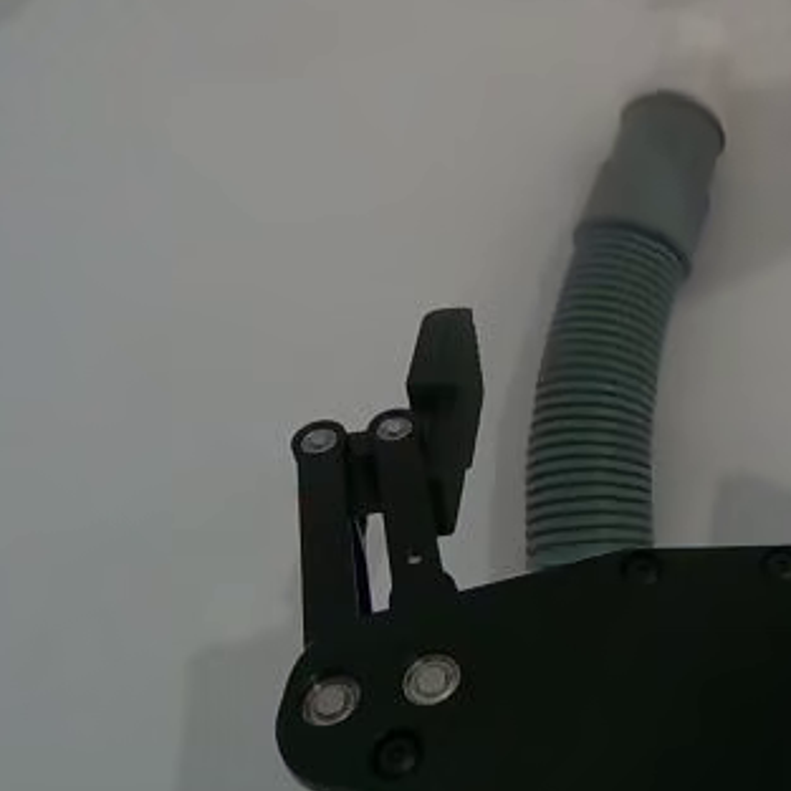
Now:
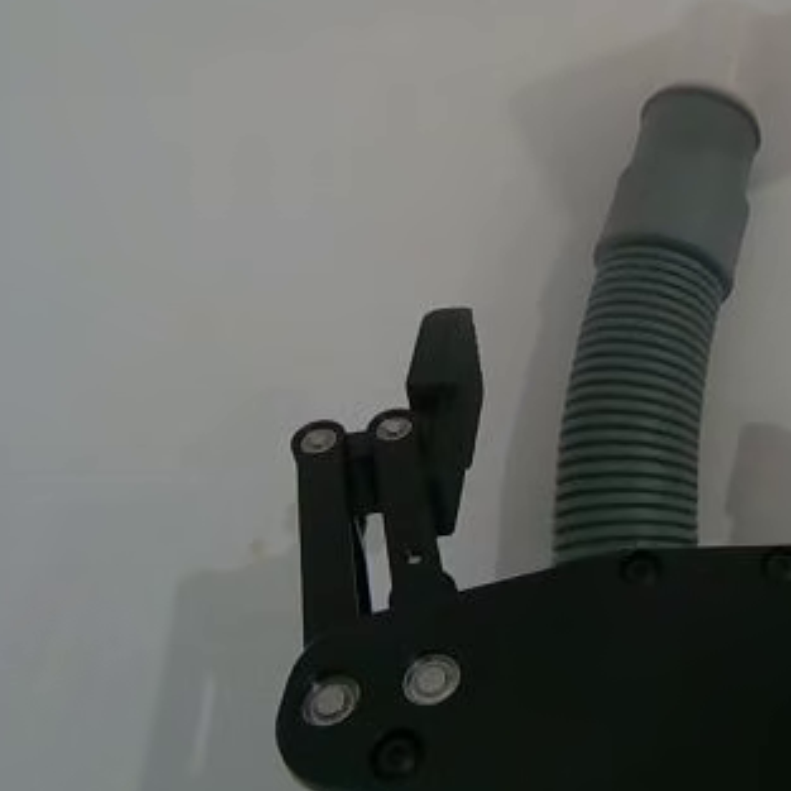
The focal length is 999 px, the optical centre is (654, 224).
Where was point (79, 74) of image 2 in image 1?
[221, 155]
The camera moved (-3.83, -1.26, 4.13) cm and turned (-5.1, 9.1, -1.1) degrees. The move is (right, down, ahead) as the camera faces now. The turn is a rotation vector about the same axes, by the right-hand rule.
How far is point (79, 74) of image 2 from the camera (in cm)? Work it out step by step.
Match in image 1: (221, 155)
Lens distortion: small
Corrected for the turn = (221, 155) rotated by (5.1, -9.1, 1.1) degrees = (13, 44)
Disparity in x = 13 - 79 = -66 px
Pixels from centre = 13 - 654 = -641 px
Depth = (focal length × move right - pixels from centre × move ahead) / disparity = (999 × (-3.83) - (-641) × 4.13) / (-66) = (-3826.17 - (-2647.33)) / (-66) = -1178.84 / (-66) = 17.9 cm
